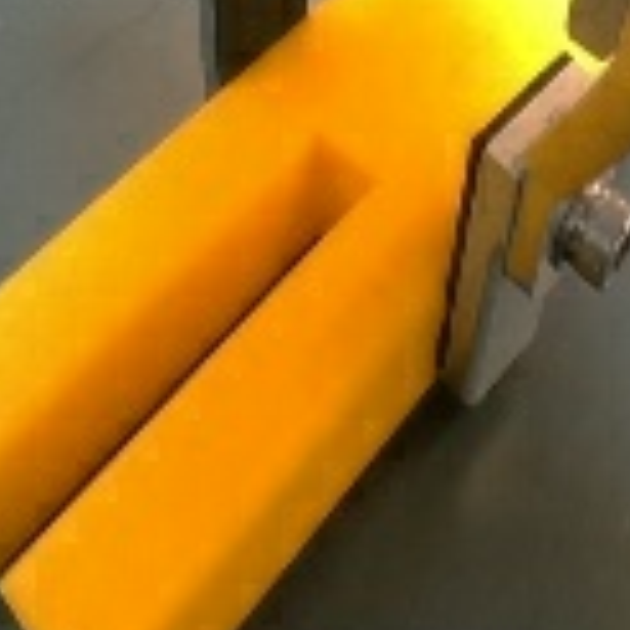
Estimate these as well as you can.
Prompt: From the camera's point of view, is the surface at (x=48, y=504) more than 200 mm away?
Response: no

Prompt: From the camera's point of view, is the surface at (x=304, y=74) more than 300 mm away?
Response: no

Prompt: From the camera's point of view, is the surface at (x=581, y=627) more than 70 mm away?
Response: yes

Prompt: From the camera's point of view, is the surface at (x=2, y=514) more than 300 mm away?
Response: no

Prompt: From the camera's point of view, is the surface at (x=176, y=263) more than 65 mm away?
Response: yes

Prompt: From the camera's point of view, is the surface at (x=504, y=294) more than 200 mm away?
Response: no

